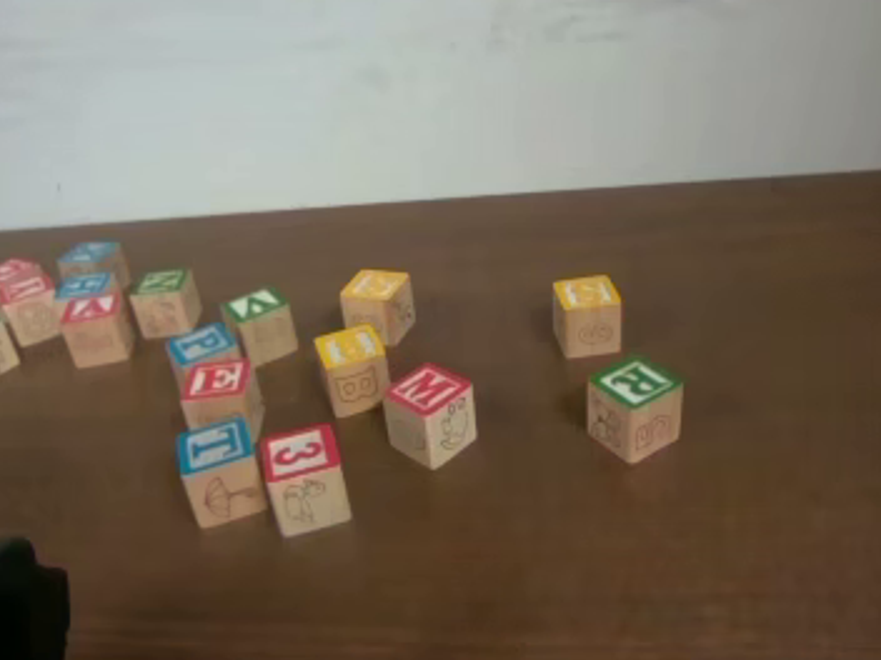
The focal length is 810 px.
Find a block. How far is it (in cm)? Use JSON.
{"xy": [636, 391], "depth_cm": 35.0}
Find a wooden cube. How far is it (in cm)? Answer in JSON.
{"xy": [431, 421], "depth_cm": 35.1}
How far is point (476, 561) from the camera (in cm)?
31.6
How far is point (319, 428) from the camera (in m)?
0.35
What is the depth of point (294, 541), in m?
0.33
